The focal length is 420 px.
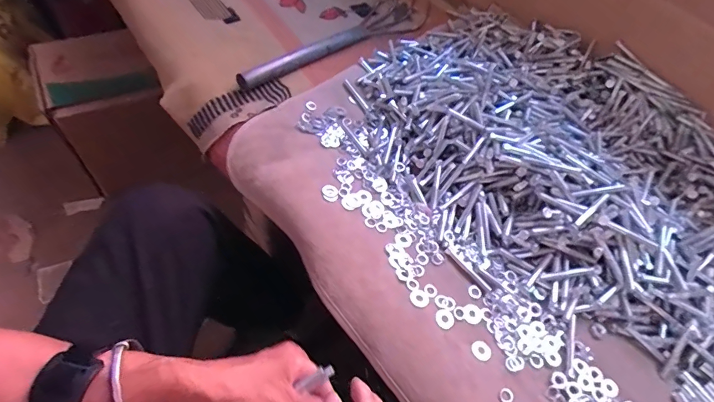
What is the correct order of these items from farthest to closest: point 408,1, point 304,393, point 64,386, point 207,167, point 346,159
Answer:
point 207,167, point 408,1, point 346,159, point 304,393, point 64,386

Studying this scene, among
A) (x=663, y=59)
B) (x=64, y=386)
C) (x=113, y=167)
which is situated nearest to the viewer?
(x=64, y=386)

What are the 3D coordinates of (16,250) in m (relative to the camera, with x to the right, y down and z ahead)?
(-0.666, 0.096, 0.827)

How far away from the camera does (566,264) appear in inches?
16.67

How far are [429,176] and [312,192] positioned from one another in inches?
5.13

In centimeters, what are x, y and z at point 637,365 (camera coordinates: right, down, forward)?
(26.0, 15.2, 39.1)

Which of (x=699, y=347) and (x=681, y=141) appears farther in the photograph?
(x=681, y=141)

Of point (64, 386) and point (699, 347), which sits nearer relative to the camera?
point (64, 386)

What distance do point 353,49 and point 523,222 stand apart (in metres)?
0.337

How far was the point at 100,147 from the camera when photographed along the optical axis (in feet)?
2.744

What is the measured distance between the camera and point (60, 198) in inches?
34.64

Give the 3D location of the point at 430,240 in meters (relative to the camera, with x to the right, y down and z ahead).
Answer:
(0.075, 0.041, 0.432)

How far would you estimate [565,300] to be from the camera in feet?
1.318

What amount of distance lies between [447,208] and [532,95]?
0.181 meters

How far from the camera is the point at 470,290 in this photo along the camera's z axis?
0.410 metres

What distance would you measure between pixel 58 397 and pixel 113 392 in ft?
0.110

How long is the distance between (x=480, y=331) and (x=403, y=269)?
90 millimetres

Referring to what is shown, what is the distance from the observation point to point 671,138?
519 millimetres

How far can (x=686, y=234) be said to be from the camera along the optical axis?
42.7 centimetres

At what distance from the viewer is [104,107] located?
747 mm

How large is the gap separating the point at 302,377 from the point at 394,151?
0.835 ft

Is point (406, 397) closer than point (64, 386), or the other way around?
point (64, 386)

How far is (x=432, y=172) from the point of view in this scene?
46.4 centimetres
